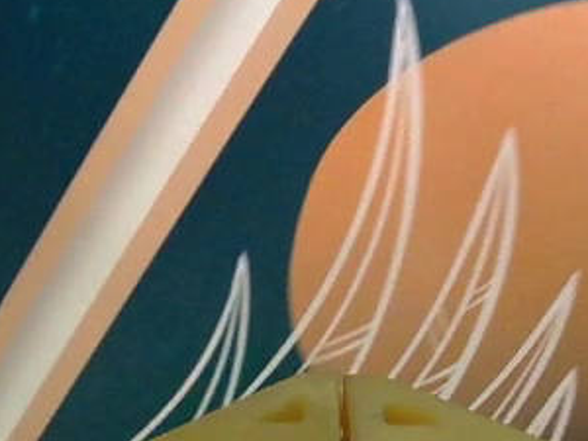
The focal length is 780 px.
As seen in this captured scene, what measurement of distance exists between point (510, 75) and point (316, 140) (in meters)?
0.077

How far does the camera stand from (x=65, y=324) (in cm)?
32.2

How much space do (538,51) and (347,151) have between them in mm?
81

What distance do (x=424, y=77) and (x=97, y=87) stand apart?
4.72 inches

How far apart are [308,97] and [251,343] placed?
0.110 metres

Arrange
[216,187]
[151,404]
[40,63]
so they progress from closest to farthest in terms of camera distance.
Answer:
[40,63] → [216,187] → [151,404]

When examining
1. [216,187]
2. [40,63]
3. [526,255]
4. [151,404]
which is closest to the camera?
[40,63]

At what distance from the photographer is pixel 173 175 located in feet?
0.970

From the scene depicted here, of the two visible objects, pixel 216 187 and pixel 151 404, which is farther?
pixel 151 404

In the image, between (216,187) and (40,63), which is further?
(216,187)

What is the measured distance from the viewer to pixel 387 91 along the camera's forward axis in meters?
0.286

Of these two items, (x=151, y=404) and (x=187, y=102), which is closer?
(x=187, y=102)

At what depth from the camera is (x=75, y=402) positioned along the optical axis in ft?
1.115

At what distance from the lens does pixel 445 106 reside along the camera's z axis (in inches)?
11.42

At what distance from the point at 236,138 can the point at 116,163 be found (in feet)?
0.150

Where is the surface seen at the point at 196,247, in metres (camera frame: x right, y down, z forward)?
(-0.038, 0.010, 0.311)

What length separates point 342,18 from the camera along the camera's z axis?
0.272m

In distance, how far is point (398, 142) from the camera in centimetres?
29.5

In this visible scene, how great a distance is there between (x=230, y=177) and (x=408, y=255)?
8.0 cm

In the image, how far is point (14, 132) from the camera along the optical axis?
11.20 inches

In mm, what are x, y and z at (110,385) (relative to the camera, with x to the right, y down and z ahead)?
(-76, 68, 337)

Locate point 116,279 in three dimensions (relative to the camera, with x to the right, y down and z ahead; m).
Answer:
(-0.070, 0.023, 0.314)

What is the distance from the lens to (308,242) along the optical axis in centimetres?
31.2
